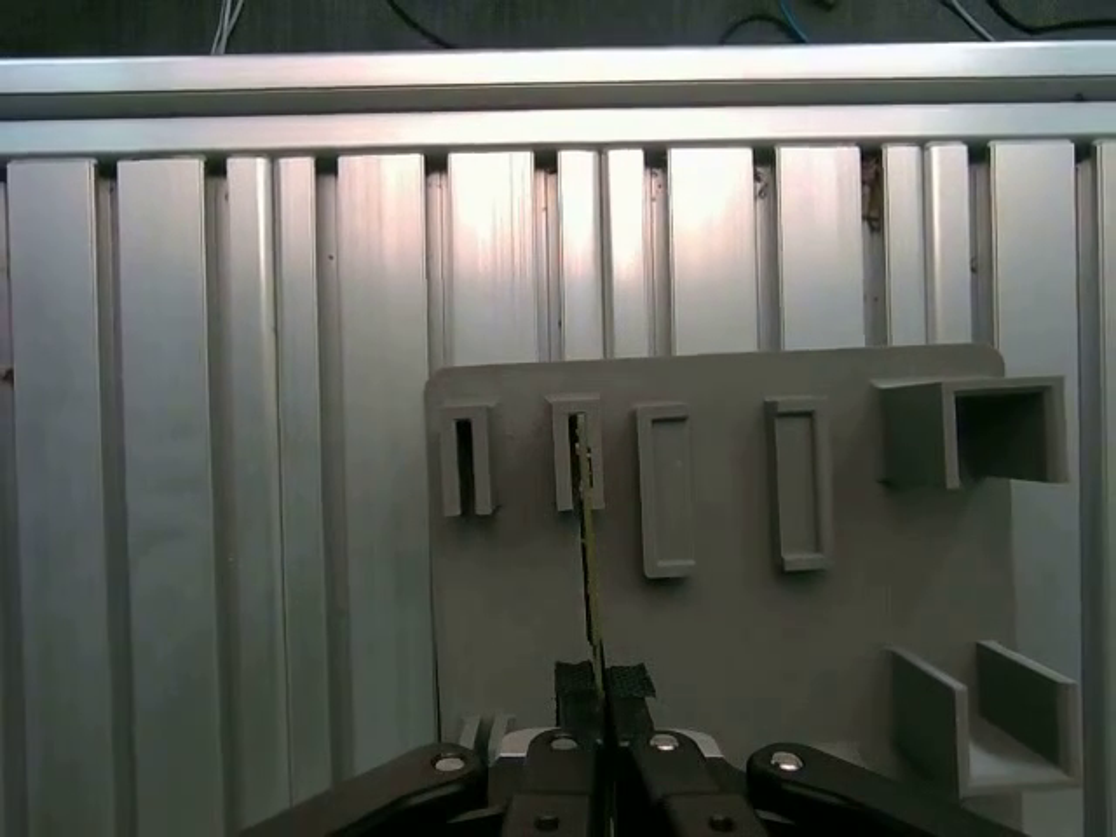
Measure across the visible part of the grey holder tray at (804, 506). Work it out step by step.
Physical size ≈ 20.5 cm
Edge pixels: (435, 594), (1010, 568)
Size in pixels = √((1010 − 435)² + (594 − 568)²) = 576 px
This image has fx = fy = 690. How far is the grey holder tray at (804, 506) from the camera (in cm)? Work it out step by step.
Depth = focal length × physical size ÷ size in pixels = 690 × 20.5 ÷ 576 = 24.6 cm
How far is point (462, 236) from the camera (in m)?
0.249
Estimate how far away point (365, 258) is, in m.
0.249
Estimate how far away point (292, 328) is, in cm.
24.9
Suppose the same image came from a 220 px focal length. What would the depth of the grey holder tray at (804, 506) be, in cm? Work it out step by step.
Depth = focal length × physical size ÷ size in pixels = 220 × 20.5 ÷ 576 = 7.8 cm
